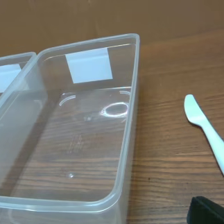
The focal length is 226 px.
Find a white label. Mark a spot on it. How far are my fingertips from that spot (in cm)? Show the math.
Where the fingertips would meet: pixel (78, 206), depth ≈ 9.5 cm
White label: pixel (88, 67), depth ≈ 42.9 cm
Forward = object depth − fingertip depth = 42.9 − 9.5 = 33.4 cm
Right of the fingertips ≈ 1.8 cm
Down from the fingertips ≈ -14.2 cm
Total distance = √(forward² + right² + down²) = √(33.4² + 1.8² + (-14.2)²) = 36.3 cm
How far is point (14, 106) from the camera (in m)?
0.345
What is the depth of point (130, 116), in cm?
21.6
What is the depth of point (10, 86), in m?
0.342
